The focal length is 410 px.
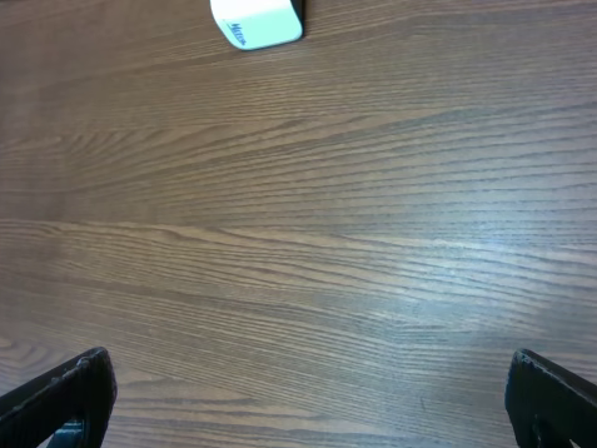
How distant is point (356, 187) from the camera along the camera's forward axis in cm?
38.9

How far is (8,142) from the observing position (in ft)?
2.066

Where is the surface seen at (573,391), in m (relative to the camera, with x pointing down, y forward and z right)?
(0.030, 0.071, 0.049)

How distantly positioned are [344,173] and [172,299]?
234mm

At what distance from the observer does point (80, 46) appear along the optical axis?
1.976 ft

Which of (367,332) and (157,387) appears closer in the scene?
(367,332)

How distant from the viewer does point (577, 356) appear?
0.295 m

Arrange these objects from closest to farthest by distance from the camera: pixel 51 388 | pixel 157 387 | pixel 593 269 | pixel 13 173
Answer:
pixel 51 388, pixel 593 269, pixel 157 387, pixel 13 173

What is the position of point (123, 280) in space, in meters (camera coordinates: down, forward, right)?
(0.067, 0.485, -0.207)

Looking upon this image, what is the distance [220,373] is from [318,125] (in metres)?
0.271

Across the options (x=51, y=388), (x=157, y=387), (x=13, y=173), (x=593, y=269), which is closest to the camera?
(x=51, y=388)

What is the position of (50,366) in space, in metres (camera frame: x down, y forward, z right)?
(0.176, 0.506, -0.307)

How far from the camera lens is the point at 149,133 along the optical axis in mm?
512

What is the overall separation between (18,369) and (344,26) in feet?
1.905

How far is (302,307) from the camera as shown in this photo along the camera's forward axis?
1.276 feet

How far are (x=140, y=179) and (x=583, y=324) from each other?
0.476m

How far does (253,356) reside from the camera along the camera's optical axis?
0.400 metres

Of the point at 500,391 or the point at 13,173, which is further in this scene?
the point at 13,173

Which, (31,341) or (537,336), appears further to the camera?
(31,341)

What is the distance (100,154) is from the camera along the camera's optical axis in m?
0.541

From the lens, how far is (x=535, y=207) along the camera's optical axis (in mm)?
324

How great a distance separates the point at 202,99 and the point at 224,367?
306mm

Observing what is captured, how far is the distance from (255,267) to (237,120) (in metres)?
0.169
